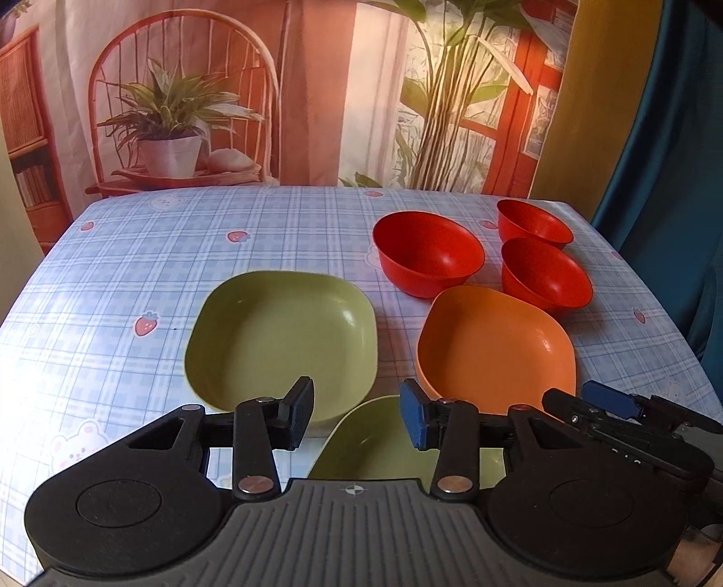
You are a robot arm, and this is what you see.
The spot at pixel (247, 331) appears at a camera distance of 271mm.
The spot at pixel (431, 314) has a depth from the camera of 276mm.
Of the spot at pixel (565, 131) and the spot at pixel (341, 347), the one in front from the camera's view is the spot at pixel (341, 347).
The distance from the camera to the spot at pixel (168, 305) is 292mm.
